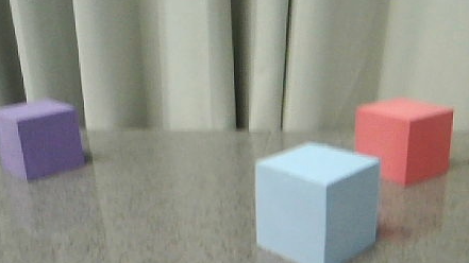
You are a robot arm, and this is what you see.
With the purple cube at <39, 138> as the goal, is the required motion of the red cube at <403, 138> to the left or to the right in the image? left
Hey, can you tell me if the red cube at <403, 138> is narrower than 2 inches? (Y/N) N
